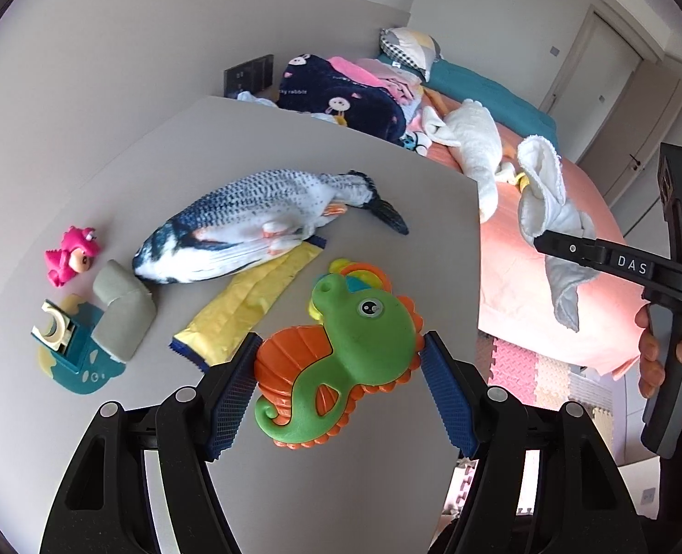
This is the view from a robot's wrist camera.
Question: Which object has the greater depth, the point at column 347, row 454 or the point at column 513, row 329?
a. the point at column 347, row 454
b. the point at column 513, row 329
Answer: b.

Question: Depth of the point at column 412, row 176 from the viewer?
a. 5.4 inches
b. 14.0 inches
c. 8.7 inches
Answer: b.

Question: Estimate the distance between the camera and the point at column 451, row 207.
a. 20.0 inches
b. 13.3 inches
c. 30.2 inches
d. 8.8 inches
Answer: b.

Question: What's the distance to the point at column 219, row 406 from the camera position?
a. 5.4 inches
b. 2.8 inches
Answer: b.

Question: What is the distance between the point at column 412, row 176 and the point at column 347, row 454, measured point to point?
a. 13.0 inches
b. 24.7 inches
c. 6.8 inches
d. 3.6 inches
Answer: a.

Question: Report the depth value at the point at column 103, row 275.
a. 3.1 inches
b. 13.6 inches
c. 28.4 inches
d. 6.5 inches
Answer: d.

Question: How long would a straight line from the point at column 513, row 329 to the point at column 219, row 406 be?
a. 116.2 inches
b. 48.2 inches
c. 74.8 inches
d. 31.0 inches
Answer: b.

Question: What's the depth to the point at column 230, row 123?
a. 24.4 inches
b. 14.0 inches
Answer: b.

